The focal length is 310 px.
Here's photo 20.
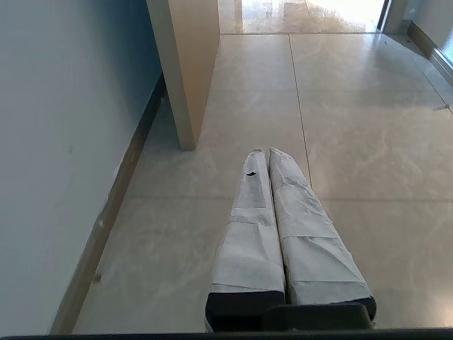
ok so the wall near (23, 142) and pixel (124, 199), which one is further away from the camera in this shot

pixel (124, 199)

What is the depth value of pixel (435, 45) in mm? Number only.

1465

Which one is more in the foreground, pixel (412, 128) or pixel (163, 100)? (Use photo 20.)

pixel (412, 128)

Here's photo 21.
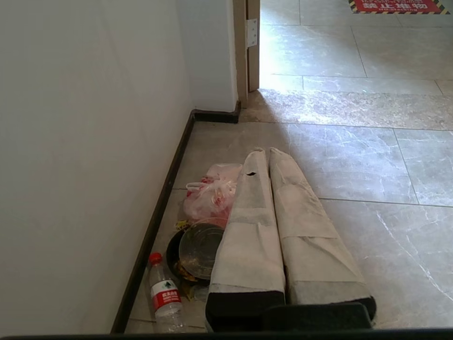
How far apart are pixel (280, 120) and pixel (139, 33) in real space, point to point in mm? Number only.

666

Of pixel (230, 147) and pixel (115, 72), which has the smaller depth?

pixel (115, 72)

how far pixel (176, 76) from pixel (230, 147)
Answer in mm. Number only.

314

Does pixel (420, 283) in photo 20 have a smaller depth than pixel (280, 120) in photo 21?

Yes.

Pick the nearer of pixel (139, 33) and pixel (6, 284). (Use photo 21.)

pixel (6, 284)

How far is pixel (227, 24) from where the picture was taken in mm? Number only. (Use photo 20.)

1933

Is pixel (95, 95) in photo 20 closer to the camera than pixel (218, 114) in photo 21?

Yes.

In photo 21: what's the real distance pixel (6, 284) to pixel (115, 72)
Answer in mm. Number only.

420

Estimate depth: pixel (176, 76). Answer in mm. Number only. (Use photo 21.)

1016

